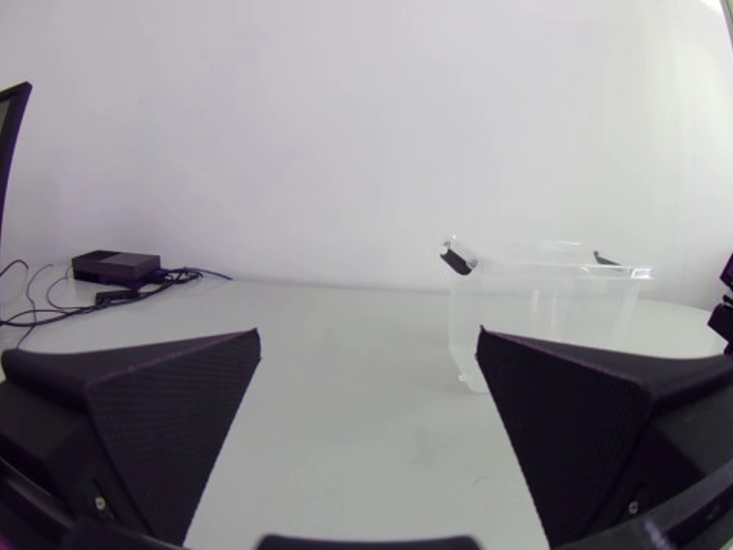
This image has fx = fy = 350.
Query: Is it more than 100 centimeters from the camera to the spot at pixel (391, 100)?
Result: No
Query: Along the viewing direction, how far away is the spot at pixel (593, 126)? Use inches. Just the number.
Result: 27.5
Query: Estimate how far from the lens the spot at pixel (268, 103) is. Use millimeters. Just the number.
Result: 704
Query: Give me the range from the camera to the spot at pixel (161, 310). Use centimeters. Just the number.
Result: 58.6
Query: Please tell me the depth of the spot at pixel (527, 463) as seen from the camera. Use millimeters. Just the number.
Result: 76
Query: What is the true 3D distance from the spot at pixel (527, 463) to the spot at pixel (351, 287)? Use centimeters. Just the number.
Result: 74.8
